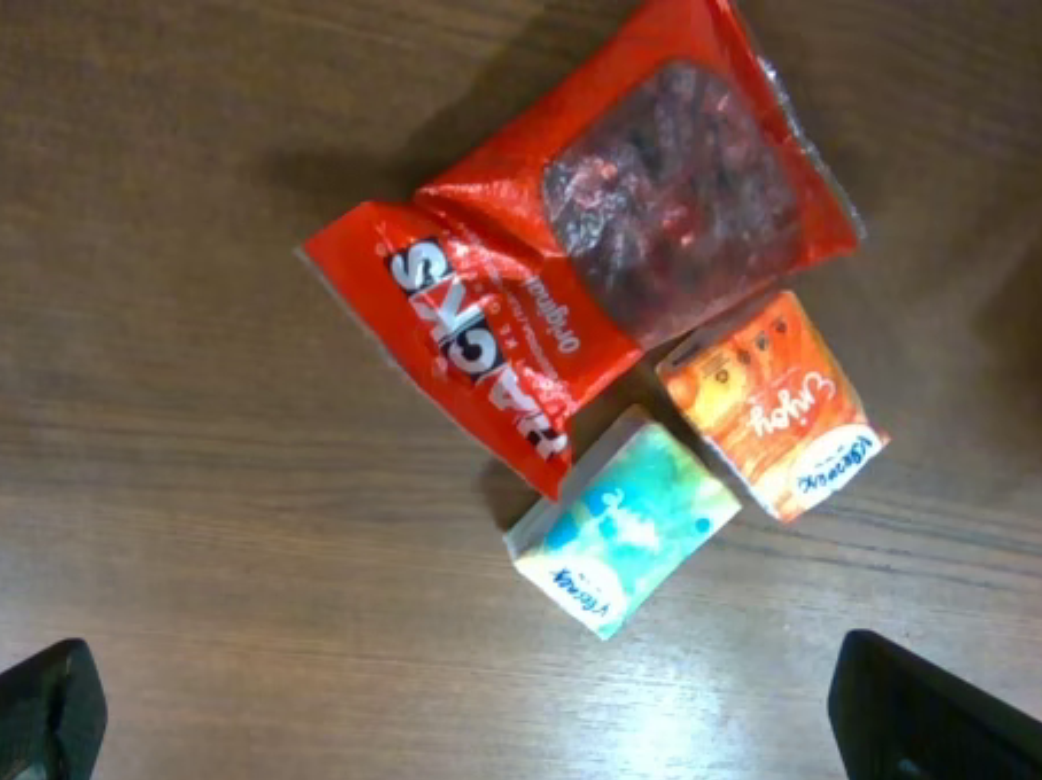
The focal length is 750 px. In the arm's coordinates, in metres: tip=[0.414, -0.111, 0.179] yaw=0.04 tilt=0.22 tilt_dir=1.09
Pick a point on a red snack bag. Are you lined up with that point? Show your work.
Red snack bag: pixel (646, 198)
Going straight down, the gripper lands at: (416, 396)
Offset right in the picture ≈ 0.073 m
Offset up in the picture ≈ 0.063 m
Picture right, in the arm's axes = (cos(yaw), sin(yaw)) = (cos(0.04), sin(0.04)) = (0.999, 0.040)
Picture up, in the arm's axes = (-sin(yaw), cos(yaw)) = (-0.040, 0.999)
Move = offset right · picture right + offset up · picture up = 0.073 · (0.999, 0.040) + 0.063 · (-0.040, 0.999) = (0.070, 0.066) m
Target = tip + move = (0.414, -0.111) + (0.070, 0.066) = (0.484, -0.045) m
Length of the move = √(0.070² + 0.066²) = 0.096 m
Lined up (within 0.02 m)? 0.096 ≥ 0.02, so no
